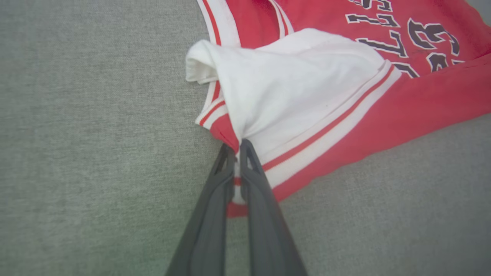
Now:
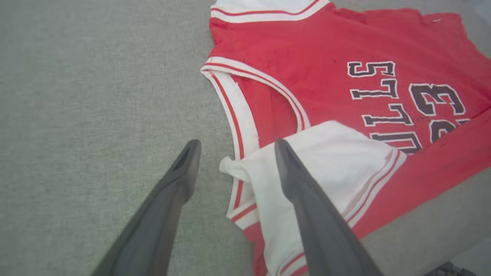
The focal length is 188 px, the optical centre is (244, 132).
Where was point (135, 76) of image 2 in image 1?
[114, 45]
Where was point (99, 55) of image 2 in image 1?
[68, 11]
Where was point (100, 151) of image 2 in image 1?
[58, 150]
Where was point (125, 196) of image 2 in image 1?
[90, 217]
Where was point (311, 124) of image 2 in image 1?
moved
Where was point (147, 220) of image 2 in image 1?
on the gripper
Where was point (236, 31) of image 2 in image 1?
out of view
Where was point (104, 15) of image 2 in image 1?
out of view
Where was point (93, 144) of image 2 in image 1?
[48, 139]
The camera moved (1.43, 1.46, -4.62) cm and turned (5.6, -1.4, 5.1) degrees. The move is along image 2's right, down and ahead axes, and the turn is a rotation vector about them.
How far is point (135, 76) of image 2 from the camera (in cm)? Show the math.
Same point in image 1: (114, 45)
Lens distortion: small
Corrected for the turn = (114, 45) rotated by (-5.6, 1.4, -5.1) degrees = (119, 78)
Disparity in x = 119 - 135 = -16 px
Pixels from centre = 119 - 244 = -125 px
Depth = (focal length * move right - pixels from centre * move ahead) / disparity = (188 * 1.43 - (-125) * (-4.62)) / (-16) = (268.84 - 577.5) / (-16) = -308.66 / (-16) = 19.3 cm
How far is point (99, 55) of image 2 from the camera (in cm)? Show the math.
Same point in image 1: (68, 11)
Lens distortion: too large to triangulate
Depth: about 19.1 cm
